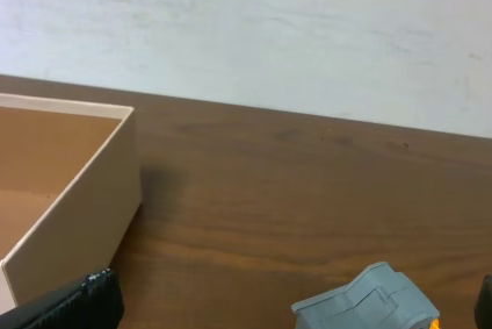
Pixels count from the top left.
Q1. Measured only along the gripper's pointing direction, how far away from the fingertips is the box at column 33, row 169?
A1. 24.6 centimetres.

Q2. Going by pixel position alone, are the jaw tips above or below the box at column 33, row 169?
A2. Below.

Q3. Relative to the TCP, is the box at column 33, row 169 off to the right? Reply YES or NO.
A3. NO.

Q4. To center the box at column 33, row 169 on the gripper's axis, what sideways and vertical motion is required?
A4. Left by 24.8 centimetres and down by 8.0 centimetres.

